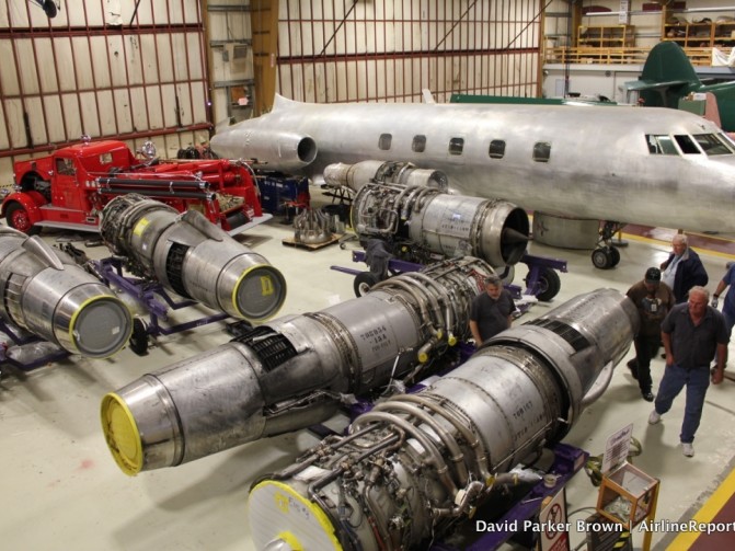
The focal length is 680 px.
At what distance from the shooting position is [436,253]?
11.9 metres

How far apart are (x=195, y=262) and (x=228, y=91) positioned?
1880 centimetres

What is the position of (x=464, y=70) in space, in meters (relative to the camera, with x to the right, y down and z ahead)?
(5.15, -10.83, 36.13)

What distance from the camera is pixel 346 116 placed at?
1803cm

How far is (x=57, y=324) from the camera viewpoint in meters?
8.59

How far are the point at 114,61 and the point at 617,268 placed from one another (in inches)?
729

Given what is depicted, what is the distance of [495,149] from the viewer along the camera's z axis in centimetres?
1449

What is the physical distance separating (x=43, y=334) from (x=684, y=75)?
82.7 ft

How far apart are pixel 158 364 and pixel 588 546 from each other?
694 centimetres

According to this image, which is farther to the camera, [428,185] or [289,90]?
[289,90]

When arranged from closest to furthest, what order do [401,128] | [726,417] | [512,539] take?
[512,539] → [726,417] → [401,128]

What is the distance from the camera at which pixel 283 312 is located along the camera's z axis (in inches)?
475

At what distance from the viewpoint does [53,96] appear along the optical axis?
22.6 m

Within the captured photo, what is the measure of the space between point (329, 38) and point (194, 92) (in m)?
7.16

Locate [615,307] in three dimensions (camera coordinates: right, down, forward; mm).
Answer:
(2830, 363, 7836)

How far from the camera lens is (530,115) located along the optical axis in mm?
14472

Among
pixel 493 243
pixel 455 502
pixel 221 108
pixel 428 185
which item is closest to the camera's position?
pixel 455 502

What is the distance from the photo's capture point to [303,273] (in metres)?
14.2

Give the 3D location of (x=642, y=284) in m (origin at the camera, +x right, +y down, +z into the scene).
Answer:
(3.38, 0.11, 8.44)

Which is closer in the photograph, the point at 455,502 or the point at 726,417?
the point at 455,502

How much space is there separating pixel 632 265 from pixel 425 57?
22.6 meters

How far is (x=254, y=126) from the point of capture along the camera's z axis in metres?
19.9

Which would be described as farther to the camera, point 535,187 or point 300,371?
point 535,187
